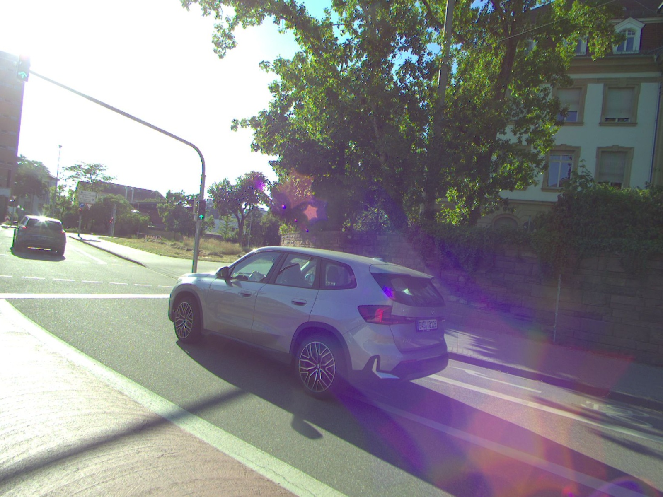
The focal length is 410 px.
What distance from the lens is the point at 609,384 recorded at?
21.8ft

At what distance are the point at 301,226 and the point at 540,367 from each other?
12322 millimetres

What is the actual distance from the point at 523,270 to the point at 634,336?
2581mm

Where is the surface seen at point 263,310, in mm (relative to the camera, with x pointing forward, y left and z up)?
(5091, 852, -753)

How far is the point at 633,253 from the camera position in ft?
28.5

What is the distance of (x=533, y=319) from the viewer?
990 centimetres

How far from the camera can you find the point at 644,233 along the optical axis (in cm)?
874

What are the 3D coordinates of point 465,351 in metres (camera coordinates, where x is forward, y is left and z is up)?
(8.01, -2.64, -1.95)

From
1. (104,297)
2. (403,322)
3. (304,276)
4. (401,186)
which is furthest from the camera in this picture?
(401,186)

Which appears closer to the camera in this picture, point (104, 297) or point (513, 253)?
point (104, 297)

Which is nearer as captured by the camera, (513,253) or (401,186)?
(513,253)

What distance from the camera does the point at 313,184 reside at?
16.8 metres

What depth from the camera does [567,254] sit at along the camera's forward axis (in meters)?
9.39

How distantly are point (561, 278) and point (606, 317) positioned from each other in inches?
46.7

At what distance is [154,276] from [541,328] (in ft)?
44.4

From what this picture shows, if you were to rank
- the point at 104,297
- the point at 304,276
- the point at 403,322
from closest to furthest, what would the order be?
the point at 403,322, the point at 304,276, the point at 104,297

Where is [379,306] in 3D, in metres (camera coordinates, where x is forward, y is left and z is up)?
(4.21, -0.50, -0.57)

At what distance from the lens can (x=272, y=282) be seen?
5263mm

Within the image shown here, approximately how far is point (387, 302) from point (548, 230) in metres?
7.62

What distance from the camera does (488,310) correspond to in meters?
10.7

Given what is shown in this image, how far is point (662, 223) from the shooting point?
8886 mm

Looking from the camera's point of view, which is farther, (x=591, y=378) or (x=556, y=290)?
(x=556, y=290)

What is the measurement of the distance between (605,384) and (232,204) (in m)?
52.6
